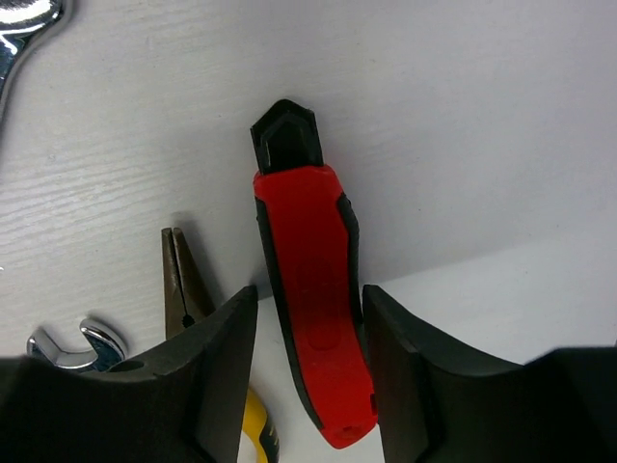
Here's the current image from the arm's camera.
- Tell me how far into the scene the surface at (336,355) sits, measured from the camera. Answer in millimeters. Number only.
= 142
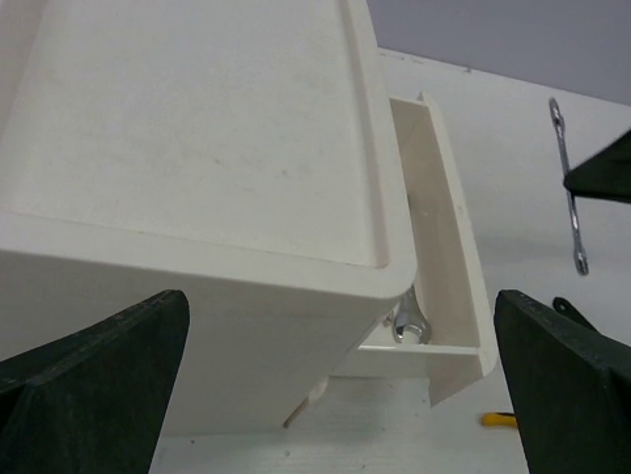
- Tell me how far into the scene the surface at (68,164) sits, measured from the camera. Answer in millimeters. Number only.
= 219
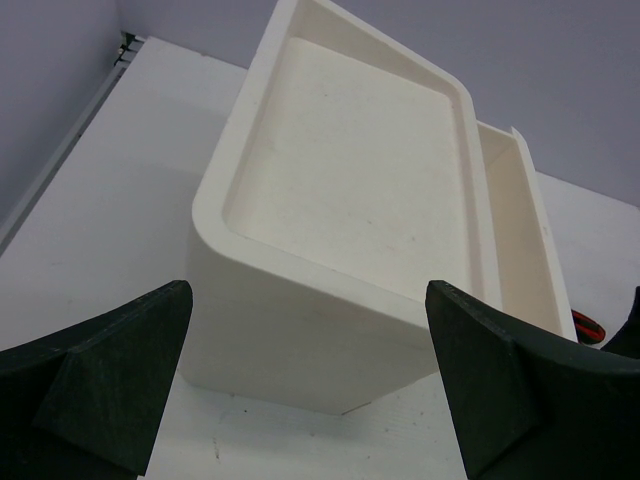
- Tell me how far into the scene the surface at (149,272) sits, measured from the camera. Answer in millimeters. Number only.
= 433
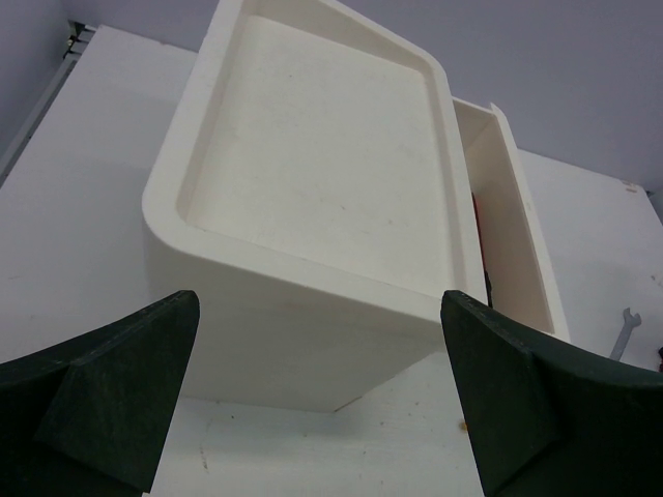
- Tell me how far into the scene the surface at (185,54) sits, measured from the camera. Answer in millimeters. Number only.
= 626
